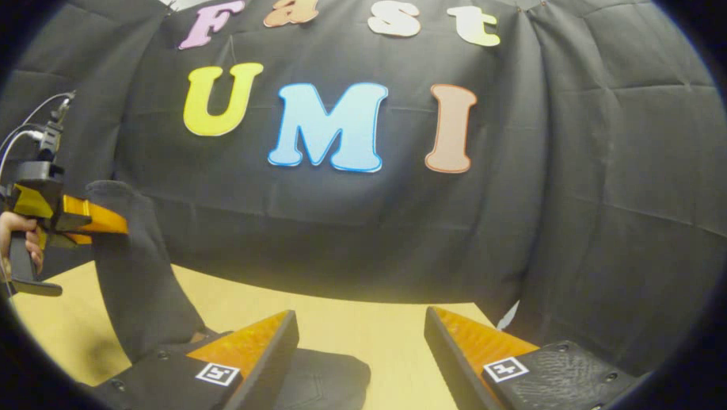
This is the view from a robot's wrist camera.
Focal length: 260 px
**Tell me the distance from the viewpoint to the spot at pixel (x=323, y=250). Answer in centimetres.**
80.3 cm

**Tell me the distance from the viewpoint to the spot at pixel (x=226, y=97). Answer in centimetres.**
80.1 cm

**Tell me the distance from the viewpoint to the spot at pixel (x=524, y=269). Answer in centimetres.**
77.5 cm

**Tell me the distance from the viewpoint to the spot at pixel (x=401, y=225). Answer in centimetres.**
79.5 cm

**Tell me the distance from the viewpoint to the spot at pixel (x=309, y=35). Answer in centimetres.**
77.3 cm

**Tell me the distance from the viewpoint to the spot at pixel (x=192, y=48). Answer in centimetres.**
80.2 cm

